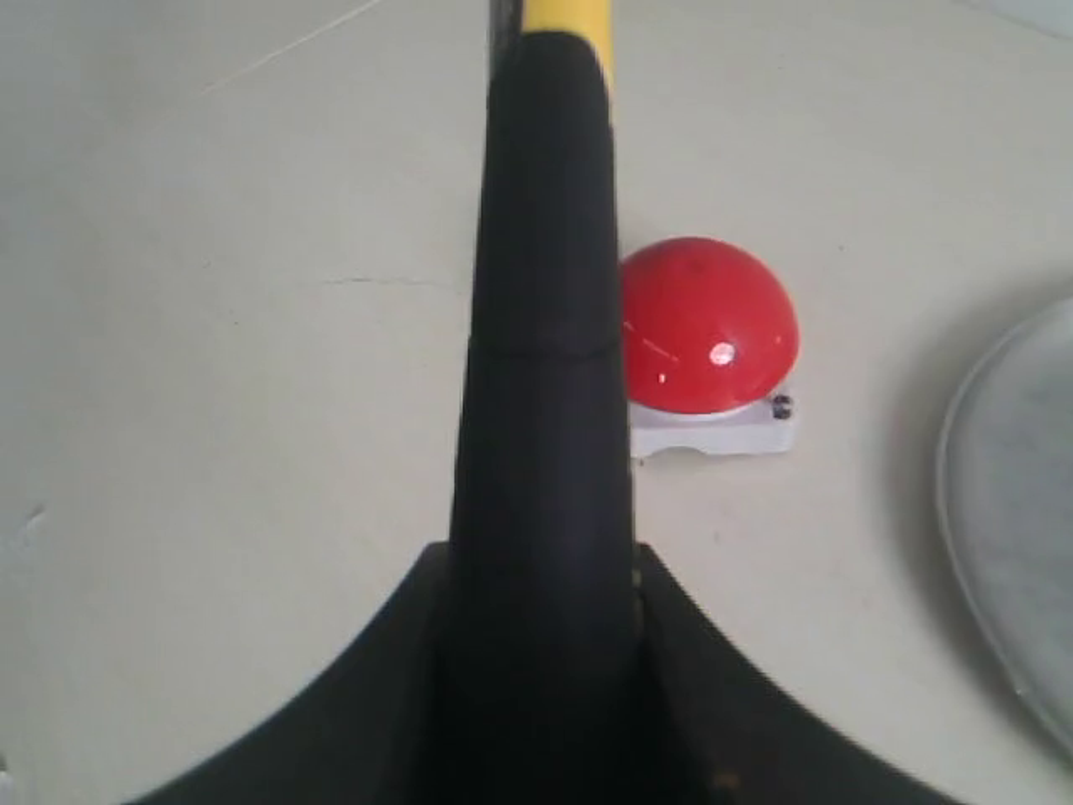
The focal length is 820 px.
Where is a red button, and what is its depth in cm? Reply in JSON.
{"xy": [710, 326], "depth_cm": 32.8}
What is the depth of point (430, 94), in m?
0.575
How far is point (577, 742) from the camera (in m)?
0.074
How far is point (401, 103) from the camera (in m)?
0.575
